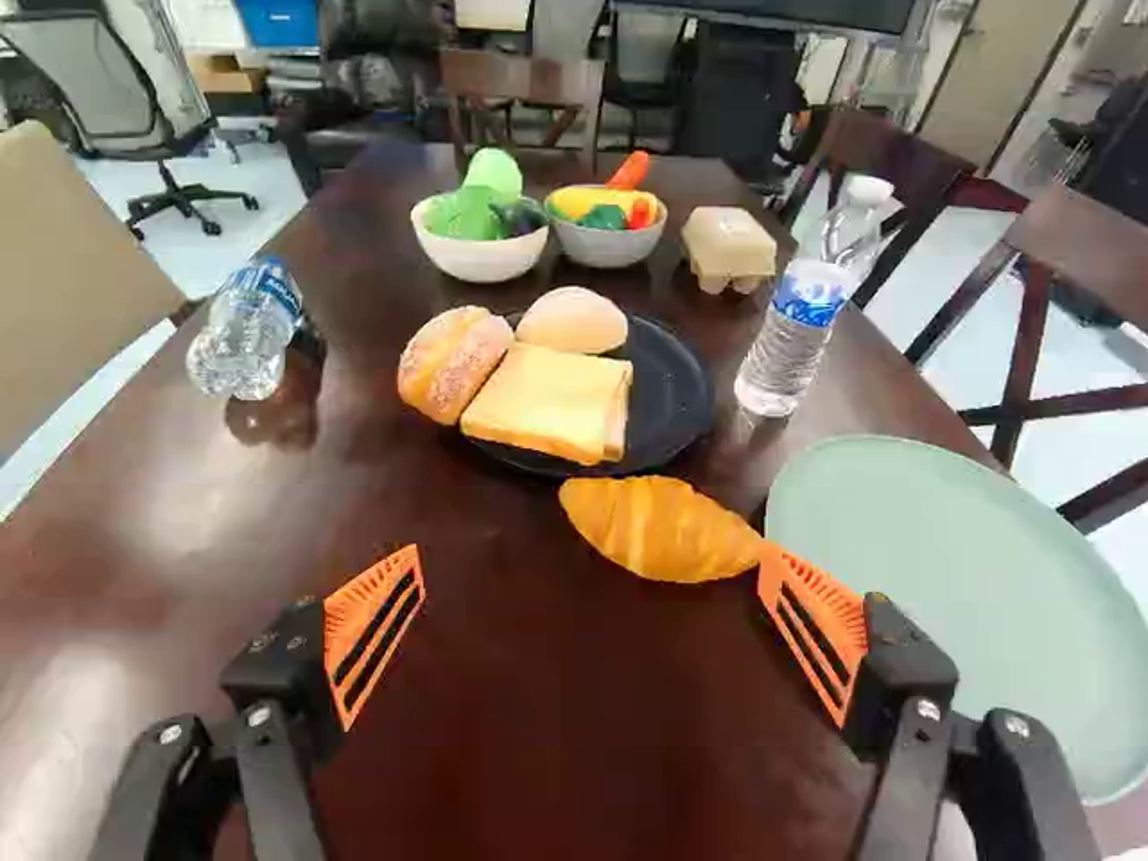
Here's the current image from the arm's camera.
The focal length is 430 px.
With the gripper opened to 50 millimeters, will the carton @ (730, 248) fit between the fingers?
No.
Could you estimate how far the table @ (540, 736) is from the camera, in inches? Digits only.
8.8
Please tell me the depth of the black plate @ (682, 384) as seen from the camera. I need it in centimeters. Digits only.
41.7
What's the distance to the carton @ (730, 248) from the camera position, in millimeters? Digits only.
517
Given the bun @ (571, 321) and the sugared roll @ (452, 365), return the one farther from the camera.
bun
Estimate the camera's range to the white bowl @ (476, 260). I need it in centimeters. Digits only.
48.5
